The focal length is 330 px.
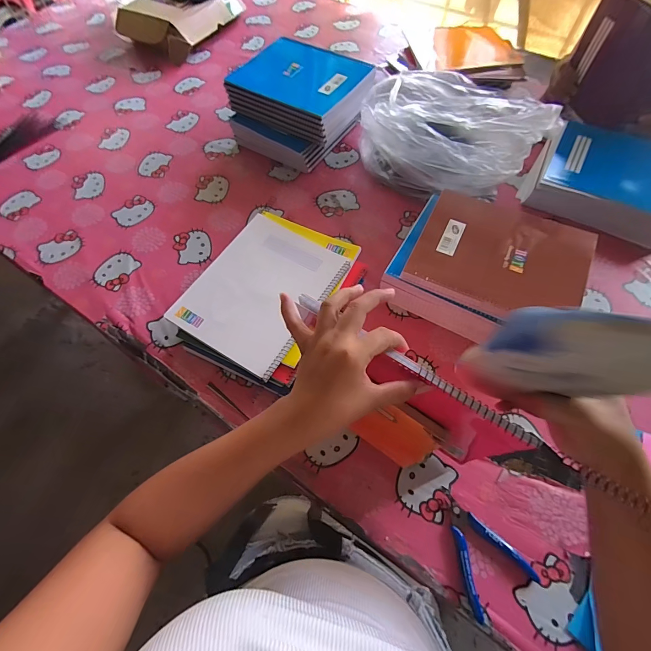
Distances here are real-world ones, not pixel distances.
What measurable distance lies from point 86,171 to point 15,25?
82.9cm

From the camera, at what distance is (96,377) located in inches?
58.43

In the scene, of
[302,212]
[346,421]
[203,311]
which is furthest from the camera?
[302,212]

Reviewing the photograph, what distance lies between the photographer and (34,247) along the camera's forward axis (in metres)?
0.666

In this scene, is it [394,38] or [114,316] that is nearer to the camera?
[114,316]

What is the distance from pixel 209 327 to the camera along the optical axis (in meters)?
0.522

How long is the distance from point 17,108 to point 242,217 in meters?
0.755

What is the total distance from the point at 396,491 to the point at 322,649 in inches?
10.79

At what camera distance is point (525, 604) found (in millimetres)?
386

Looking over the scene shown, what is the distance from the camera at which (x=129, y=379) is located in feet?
5.004

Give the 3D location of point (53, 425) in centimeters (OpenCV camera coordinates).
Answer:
(-115.3, 42.2, 141.5)

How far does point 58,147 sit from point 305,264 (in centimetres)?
72.4

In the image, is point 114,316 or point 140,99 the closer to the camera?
point 114,316

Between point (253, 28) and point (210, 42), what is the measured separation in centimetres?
15.5

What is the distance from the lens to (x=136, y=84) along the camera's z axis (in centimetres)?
91.2

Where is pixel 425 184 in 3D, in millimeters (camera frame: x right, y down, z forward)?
(191, -269, 636)

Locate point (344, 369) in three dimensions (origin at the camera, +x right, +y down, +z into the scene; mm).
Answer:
(16, 36, 273)

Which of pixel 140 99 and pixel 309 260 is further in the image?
pixel 140 99

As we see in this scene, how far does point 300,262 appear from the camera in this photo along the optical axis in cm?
56.9

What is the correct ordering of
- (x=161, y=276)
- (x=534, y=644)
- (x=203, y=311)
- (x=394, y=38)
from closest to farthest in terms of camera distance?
(x=534, y=644)
(x=203, y=311)
(x=161, y=276)
(x=394, y=38)

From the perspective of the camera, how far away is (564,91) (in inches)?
30.38

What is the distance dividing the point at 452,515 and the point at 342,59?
88.3cm

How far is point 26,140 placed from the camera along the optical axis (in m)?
0.808
